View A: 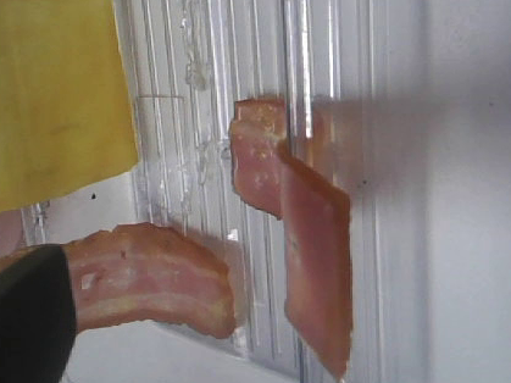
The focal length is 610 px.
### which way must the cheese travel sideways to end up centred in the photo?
right

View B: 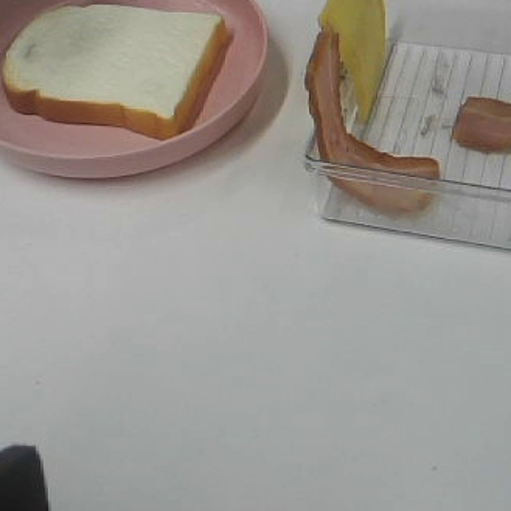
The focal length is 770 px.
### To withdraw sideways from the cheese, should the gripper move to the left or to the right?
left

